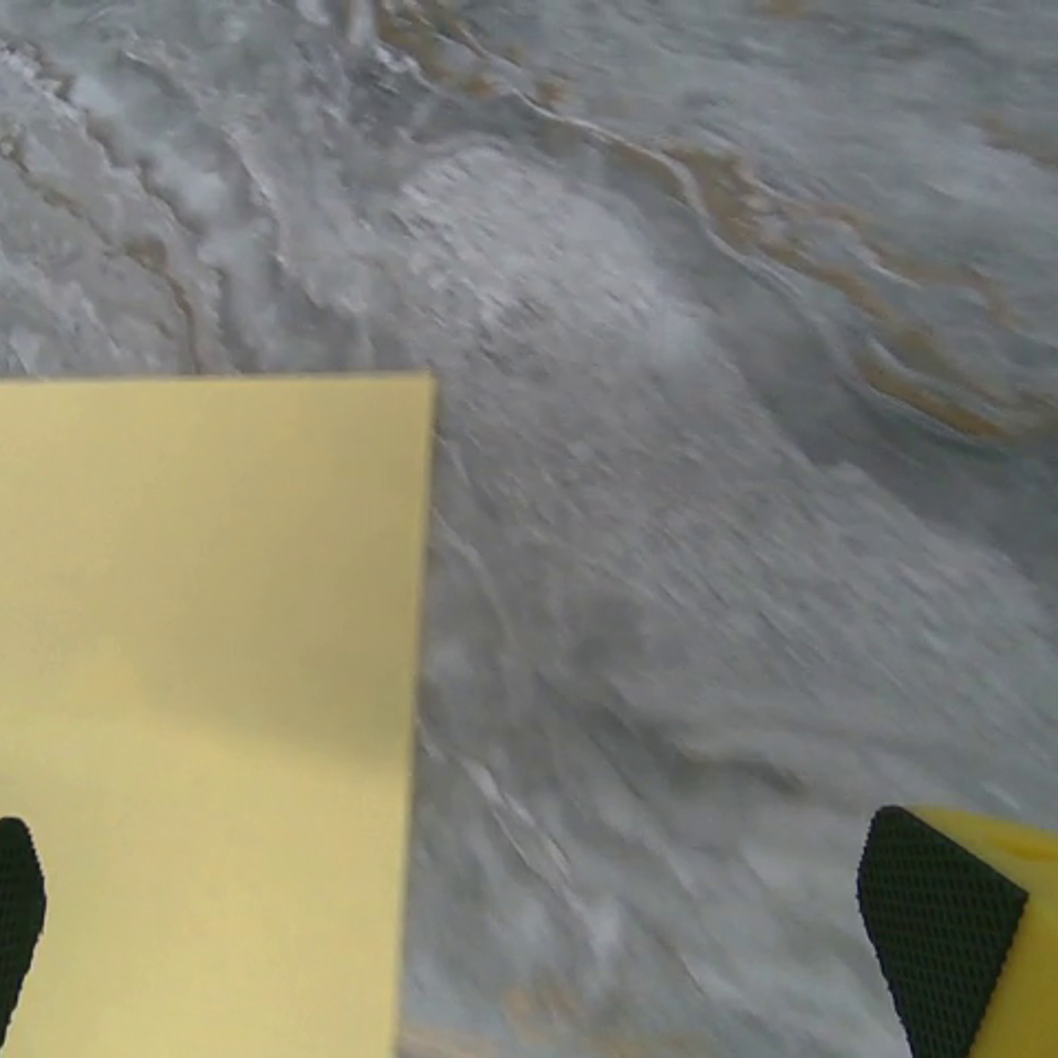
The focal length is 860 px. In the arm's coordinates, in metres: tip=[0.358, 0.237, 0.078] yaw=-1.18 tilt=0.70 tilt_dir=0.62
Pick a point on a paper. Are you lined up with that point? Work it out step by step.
Paper: pixel (65, 662)
Where the gripper would land if it went straight down: (518, 810)
Gap right in the picture ≈ -0.090 m
Gap up in the picture ≈ 0.029 m
Picture right, in the arm's axes = (cos(yaw), sin(yaw)) = (cos(-1.18), sin(-1.18)) = (0.381, -0.925)
Picture up, in the arm's axes = (-sin(yaw), cos(yaw)) = (0.925, 0.381)
Move = gap right · picture right + gap up · picture up = -0.090 · (0.381, -0.925) + 0.029 · (0.925, 0.381) = (-0.007, 0.094) m
New position = tip + move = (0.358, 0.237) + (-0.007, 0.094) = (0.351, 0.331) m
Length of the move = √((-0.007)² + 0.094²) = 0.094 m
Lined up (within 0.02 m)? 0.094 ≥ 0.02, so no
